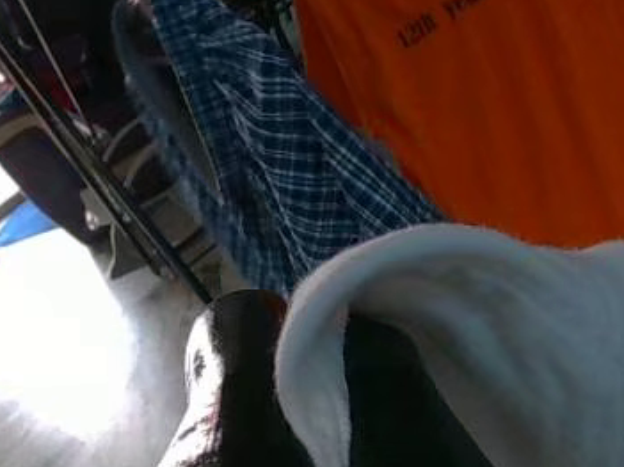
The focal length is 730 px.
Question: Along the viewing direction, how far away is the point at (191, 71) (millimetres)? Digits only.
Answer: 672

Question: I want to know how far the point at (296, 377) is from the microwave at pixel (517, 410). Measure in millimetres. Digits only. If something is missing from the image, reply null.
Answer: null

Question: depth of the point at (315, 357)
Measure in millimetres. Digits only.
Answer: 67

